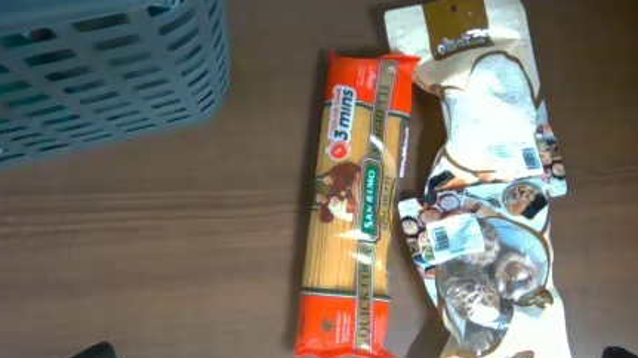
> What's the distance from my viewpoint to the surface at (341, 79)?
Approximately 47.3 cm.
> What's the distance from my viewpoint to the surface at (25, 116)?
Approximately 35.4 cm.
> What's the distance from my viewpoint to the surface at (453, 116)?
Approximately 47.3 cm.
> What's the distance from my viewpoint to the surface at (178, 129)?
Approximately 49.3 cm.
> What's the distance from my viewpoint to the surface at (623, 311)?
Approximately 46.7 cm.
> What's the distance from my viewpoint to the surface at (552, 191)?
Approximately 47.6 cm.
